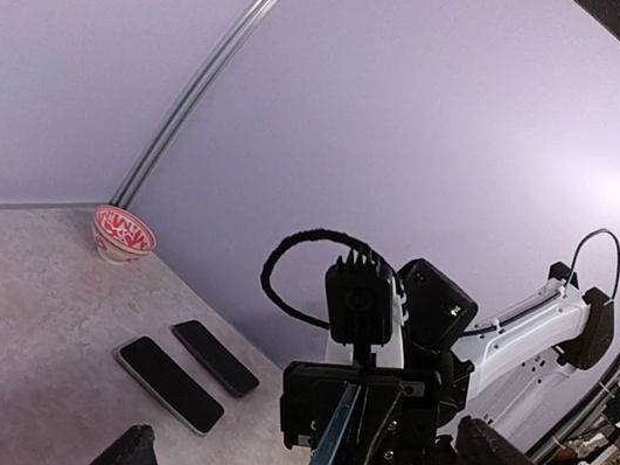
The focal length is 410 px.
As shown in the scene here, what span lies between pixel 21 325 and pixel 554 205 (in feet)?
2.72

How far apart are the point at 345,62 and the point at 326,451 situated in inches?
28.09

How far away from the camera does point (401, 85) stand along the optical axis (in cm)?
71.0

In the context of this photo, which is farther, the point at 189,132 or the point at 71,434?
the point at 189,132

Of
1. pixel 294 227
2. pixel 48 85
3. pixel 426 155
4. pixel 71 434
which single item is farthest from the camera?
pixel 294 227

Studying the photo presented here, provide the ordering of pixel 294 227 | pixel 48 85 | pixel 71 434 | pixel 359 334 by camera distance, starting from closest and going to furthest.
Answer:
pixel 359 334 → pixel 71 434 → pixel 48 85 → pixel 294 227

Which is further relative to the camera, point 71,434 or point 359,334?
point 71,434

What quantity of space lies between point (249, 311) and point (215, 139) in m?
0.34

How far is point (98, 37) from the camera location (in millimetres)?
497

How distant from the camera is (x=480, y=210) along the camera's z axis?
2.269ft

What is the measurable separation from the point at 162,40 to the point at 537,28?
689 mm

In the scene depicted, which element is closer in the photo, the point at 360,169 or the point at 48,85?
the point at 48,85

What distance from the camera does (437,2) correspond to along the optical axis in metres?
0.68

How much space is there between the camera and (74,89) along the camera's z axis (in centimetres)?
52.4

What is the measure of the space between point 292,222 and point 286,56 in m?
0.32

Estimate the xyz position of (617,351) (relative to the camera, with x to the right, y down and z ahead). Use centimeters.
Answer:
(61.4, 23.1, 64.0)

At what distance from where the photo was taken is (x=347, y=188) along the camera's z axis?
29.16 inches

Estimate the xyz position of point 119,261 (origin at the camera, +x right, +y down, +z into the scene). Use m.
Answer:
(-0.299, 0.044, 0.602)

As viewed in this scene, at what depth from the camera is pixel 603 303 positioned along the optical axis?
40.0 centimetres

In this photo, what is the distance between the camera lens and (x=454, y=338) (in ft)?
1.04

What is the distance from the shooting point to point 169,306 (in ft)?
2.07

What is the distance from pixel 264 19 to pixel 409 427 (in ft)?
2.56

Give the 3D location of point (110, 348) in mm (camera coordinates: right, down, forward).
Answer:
(-244, 141, 451)
